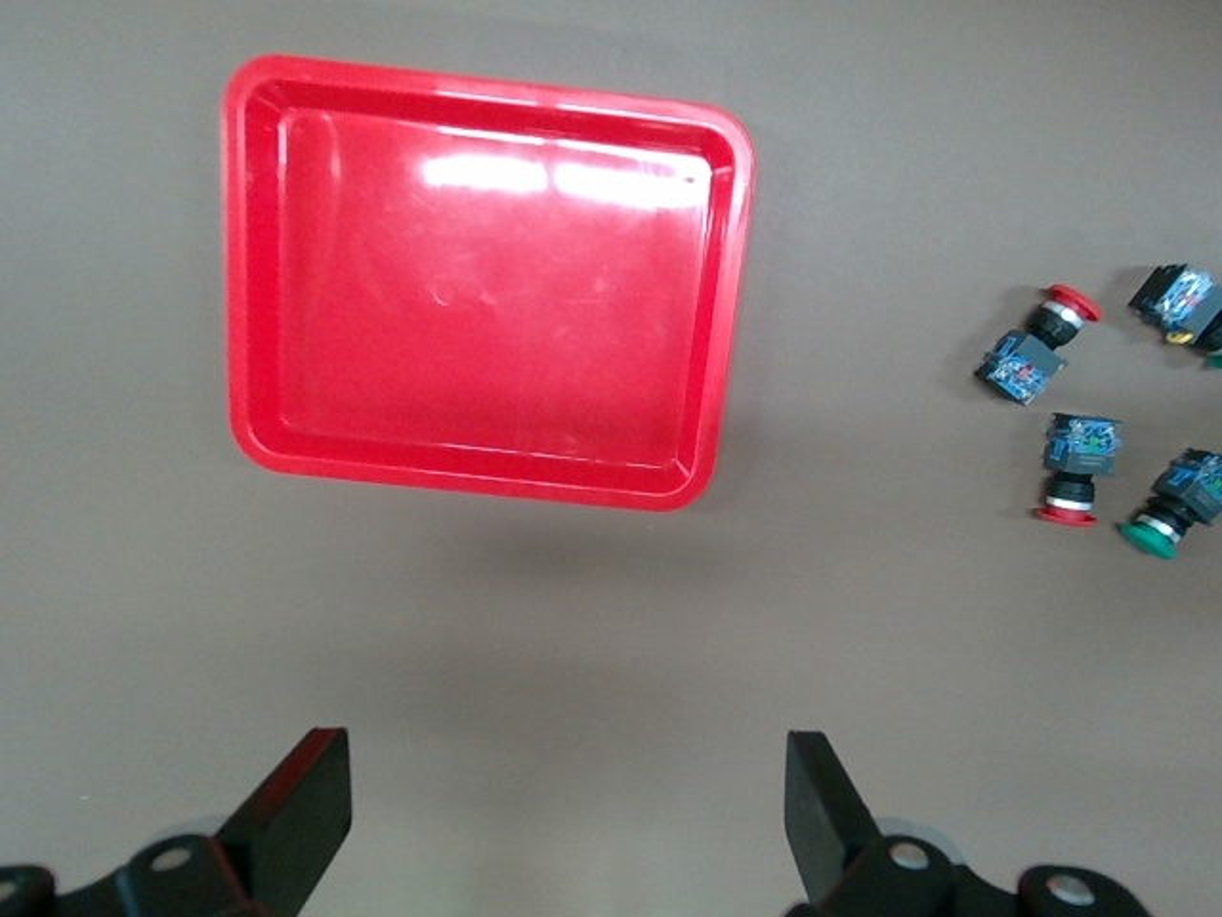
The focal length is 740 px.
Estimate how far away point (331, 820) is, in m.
0.142
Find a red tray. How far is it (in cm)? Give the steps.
Position in the image: (478, 86)
Edges: (226, 257), (736, 316)
Size in pixels = sqrt((736 - 226)^2 + (316 - 257)^2) = 513 px
True size ≈ 33.3 cm
Depth = focal length * true size / size in pixels = 740 * 33.3 / 513 = 48.0 cm
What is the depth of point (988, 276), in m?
0.505
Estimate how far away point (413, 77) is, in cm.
44.5
